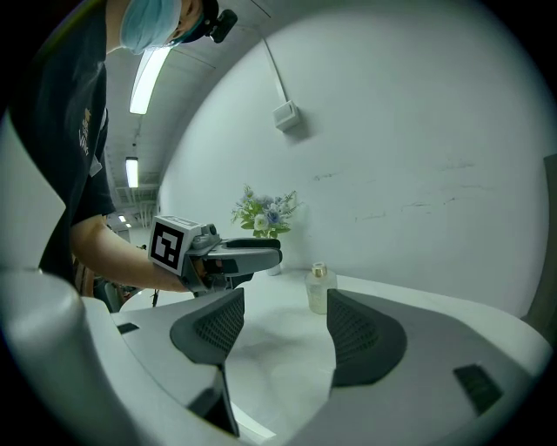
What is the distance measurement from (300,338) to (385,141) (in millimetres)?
537

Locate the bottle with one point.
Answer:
(320, 287)

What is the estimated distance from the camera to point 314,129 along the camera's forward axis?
1.308 feet

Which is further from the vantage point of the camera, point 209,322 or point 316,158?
point 316,158

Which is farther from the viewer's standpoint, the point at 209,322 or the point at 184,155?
the point at 184,155

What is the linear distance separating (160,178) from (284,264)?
3.490 metres

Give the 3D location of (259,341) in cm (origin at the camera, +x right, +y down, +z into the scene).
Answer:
(-4.1, 24.2, 21.4)

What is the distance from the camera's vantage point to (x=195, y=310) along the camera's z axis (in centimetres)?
6.2

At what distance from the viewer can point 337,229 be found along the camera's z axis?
0.405 metres

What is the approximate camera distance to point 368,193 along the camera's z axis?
33.8 centimetres

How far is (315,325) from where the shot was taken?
228mm

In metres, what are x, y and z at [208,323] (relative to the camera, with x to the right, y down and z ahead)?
(-0.043, 0.060, 0.061)

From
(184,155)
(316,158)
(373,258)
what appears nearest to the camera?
(373,258)

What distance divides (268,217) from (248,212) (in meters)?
0.110

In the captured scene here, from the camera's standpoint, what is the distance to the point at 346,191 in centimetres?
37.3

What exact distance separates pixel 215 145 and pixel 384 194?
3.220ft

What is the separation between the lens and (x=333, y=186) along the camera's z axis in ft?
1.295

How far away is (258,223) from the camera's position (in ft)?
1.141
